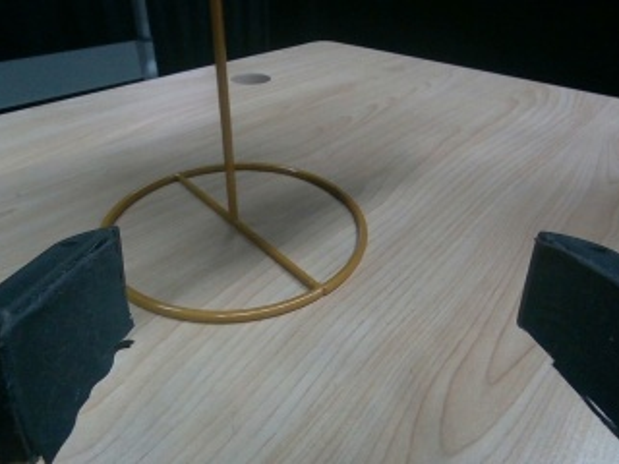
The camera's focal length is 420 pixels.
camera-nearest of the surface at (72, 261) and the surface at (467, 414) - the surface at (72, 261)
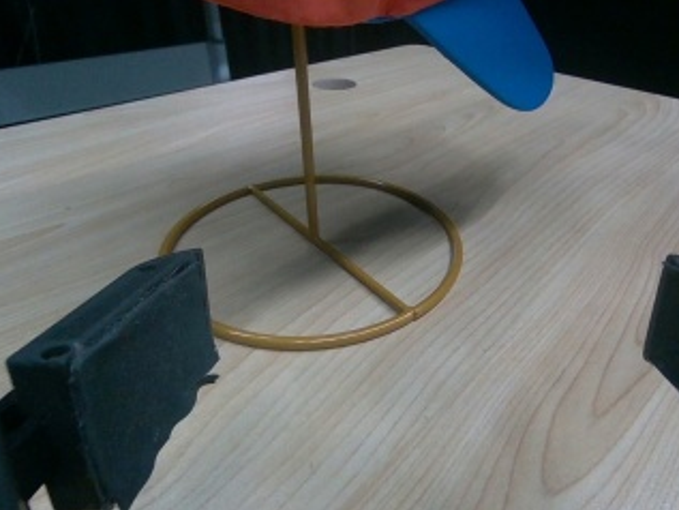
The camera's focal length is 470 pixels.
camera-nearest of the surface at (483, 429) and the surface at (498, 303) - the surface at (483, 429)
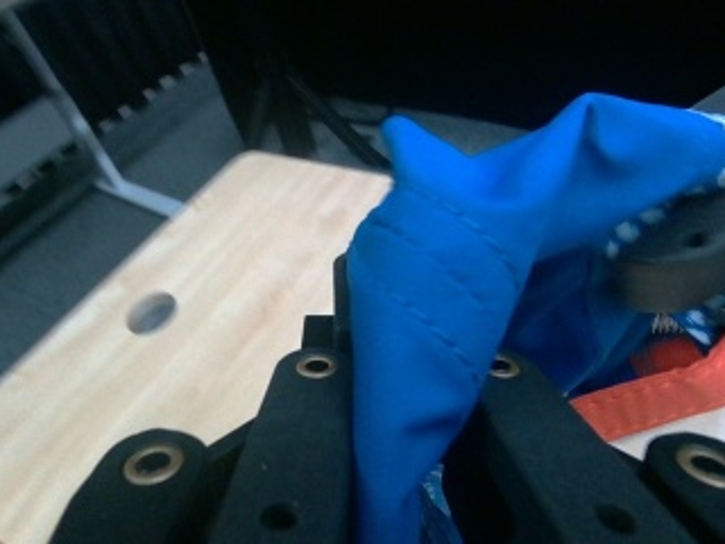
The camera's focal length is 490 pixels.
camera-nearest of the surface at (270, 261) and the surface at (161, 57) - the surface at (270, 261)
